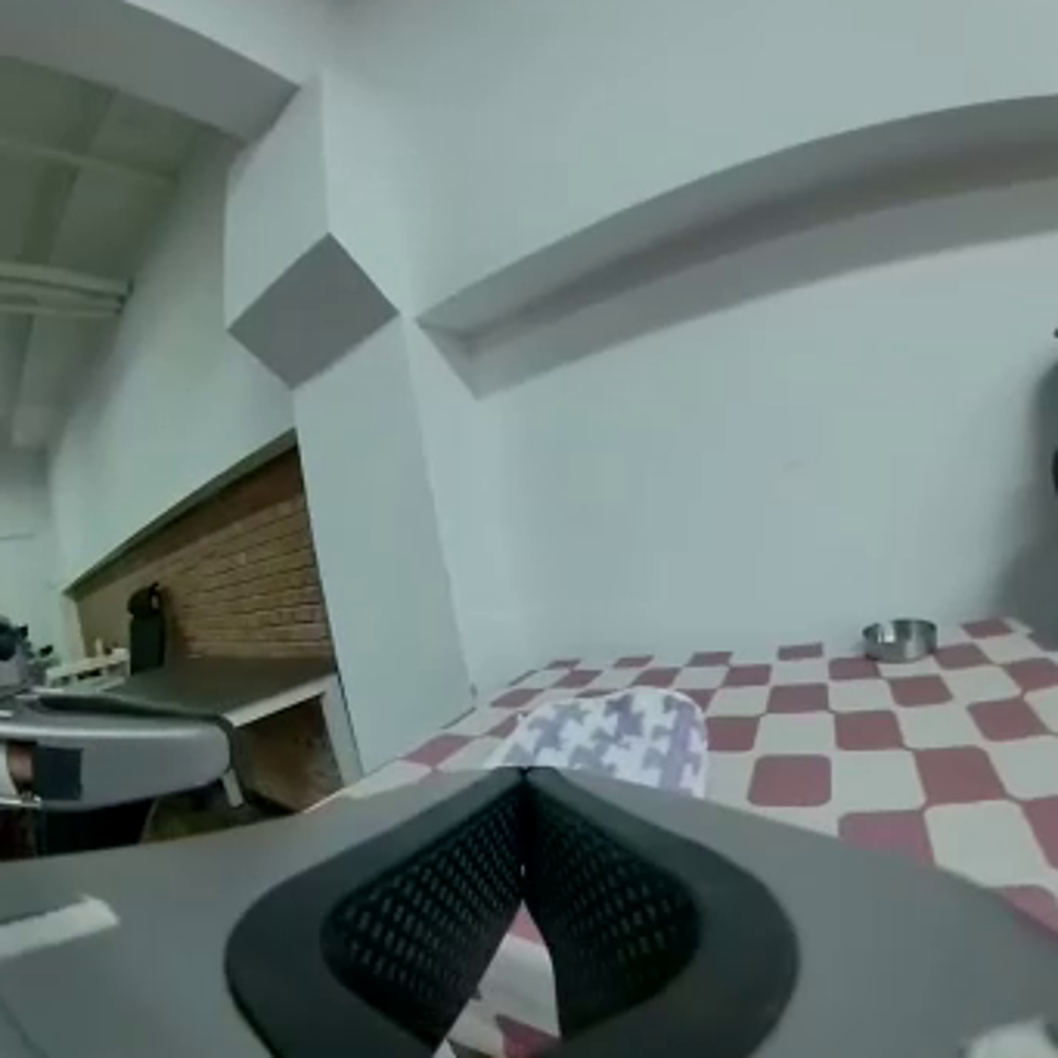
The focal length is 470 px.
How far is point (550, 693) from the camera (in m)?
0.70
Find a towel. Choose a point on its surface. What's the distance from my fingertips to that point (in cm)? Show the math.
Where the fingertips would meet: at (492, 757), depth ≈ 10.7 cm
Towel: at (612, 733), depth ≈ 39.0 cm
Ahead = object depth − fingertip depth = 39.0 − 10.7 = 28.3 cm
Right of the fingertips ≈ 8.8 cm
Down from the fingertips ≈ 12.0 cm
Total distance = √(ahead² + right² + down²) = √(28.3² + 8.8² + 12.0²) = 32.0 cm
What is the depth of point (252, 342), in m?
0.94
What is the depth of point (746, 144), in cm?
51.8
